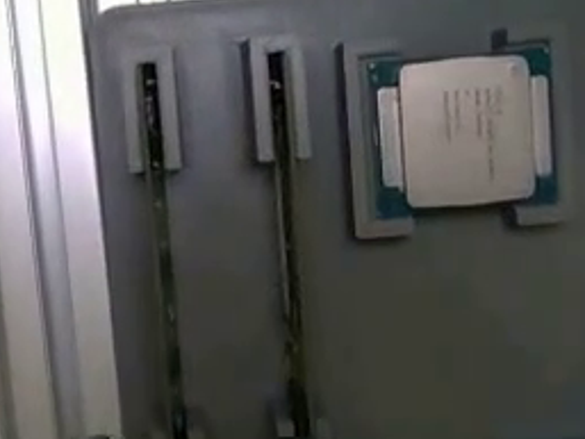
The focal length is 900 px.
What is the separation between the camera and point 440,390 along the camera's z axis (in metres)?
0.290

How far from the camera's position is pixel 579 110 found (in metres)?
0.289

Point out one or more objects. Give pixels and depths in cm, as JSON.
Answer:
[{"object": "grey parts holder", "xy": [470, 362], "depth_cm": 29.1}, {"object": "CPU chip", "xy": [456, 133], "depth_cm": 27.0}]

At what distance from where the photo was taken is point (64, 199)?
27.9cm

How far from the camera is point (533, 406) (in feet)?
0.968

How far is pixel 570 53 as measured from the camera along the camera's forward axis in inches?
11.28

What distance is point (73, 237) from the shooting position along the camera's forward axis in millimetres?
281

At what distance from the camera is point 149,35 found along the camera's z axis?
0.880 ft

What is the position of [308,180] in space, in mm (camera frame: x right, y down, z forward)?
(4, -12, 277)

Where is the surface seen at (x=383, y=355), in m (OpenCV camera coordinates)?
(0.027, 0.042, 0.286)

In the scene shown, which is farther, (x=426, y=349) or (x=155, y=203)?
(x=426, y=349)

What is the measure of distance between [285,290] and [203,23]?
0.084 meters

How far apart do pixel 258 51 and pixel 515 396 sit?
135 mm

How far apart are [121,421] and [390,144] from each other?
12.1 cm

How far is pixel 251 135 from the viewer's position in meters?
0.273

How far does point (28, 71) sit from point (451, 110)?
0.129m
